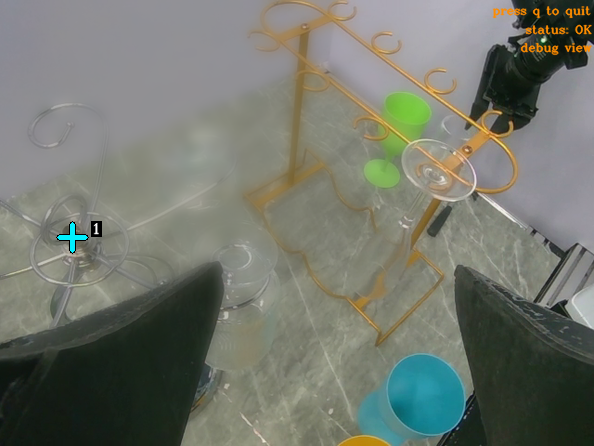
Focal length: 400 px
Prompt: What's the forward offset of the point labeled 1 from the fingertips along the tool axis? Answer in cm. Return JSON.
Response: {"answer_cm": 6.8}

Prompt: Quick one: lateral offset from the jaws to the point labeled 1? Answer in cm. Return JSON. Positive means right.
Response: {"right_cm": -17.0}

